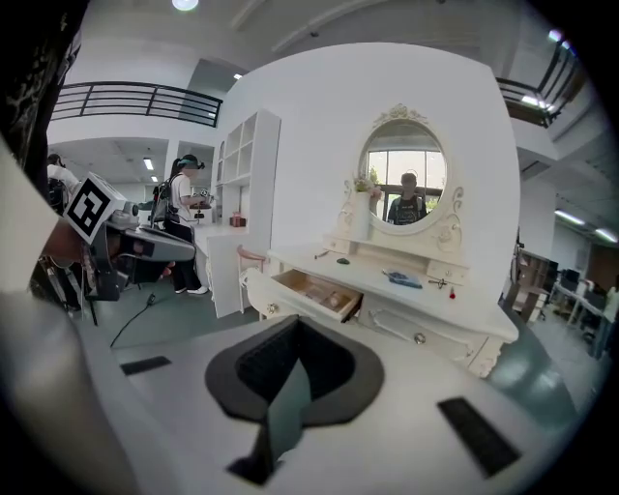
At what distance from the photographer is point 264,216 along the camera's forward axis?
4.288 feet

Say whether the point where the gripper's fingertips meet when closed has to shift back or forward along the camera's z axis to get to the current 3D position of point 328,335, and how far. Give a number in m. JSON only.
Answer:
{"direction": "back", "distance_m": 0.027}

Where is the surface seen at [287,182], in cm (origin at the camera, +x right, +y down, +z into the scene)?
(-13.9, -55.9, 118.0)

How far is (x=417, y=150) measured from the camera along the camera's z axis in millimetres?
551

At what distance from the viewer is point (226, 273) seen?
115.2 cm

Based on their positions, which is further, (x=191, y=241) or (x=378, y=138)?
(x=191, y=241)

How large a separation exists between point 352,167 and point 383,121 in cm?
32.2

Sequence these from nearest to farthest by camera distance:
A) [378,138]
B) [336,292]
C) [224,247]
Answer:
[336,292]
[378,138]
[224,247]

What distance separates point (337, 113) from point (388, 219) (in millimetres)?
799

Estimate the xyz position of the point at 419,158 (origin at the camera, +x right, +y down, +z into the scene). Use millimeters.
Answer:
(580, -452, 554)

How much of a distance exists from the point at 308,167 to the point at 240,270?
991 mm

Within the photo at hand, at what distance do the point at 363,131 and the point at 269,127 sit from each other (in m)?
0.87

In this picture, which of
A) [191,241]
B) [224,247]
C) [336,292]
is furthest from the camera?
[191,241]

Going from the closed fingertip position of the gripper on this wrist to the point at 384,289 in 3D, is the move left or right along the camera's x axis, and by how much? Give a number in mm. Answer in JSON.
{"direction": "right", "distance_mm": 246}

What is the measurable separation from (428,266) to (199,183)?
146.21 inches

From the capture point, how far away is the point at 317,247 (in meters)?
0.85

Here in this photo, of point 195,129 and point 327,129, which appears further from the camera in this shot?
point 195,129

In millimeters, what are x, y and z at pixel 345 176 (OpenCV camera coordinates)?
(259, -443, 837)

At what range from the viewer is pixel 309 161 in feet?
3.27

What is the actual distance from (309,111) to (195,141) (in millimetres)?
2780

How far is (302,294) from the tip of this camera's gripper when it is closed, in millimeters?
508

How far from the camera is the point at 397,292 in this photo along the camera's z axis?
1.231 ft

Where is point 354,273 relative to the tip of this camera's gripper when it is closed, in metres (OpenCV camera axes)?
(0.191, 0.040, 0.405)

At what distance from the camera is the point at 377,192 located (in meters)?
0.71

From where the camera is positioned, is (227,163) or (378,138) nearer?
(378,138)

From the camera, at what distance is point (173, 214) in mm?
1146

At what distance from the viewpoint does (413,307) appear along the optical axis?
315 millimetres
